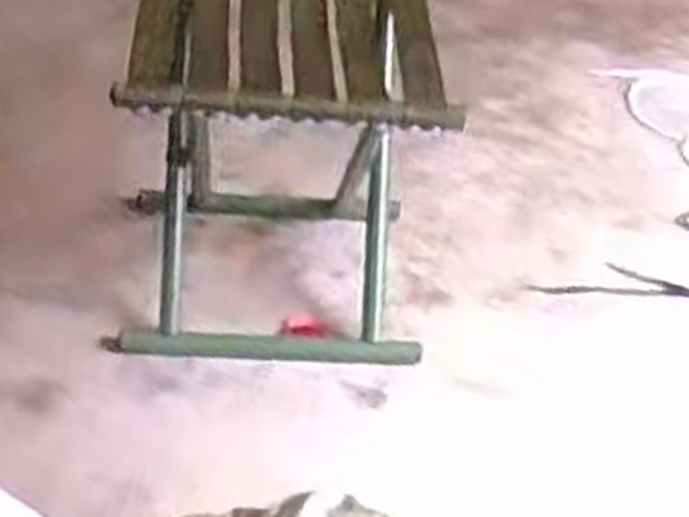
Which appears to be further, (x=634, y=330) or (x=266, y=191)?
(x=266, y=191)

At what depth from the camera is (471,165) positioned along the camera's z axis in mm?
1555

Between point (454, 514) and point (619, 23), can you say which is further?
point (619, 23)

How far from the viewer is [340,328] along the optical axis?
4.138ft

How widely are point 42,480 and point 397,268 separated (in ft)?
1.561

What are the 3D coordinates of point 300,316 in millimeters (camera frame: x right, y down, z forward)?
(-46, 61, 1269)

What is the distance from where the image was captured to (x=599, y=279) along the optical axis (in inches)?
55.98

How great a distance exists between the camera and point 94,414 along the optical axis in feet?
3.732

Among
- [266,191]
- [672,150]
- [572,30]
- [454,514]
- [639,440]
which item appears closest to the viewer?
[454,514]

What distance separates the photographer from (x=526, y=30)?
1.934 m

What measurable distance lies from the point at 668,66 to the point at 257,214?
76.3 centimetres

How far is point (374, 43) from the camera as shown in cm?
118.1

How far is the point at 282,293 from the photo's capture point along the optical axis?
4.263 ft

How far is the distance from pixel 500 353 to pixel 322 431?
0.229 metres

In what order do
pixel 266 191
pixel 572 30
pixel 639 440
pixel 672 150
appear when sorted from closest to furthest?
pixel 639 440 → pixel 266 191 → pixel 672 150 → pixel 572 30

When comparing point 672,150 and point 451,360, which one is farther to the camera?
point 672,150

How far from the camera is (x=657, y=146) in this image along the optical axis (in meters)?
1.639

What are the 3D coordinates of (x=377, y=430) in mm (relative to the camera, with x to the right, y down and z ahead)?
(32, 167, 1173)

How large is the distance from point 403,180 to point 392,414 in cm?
39.6

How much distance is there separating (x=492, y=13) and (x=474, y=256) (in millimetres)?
687

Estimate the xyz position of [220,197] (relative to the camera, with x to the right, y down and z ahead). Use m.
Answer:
(-0.149, -0.073, 1.455)

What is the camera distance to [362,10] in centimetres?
121.8

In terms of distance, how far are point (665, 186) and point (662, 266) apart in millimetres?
157
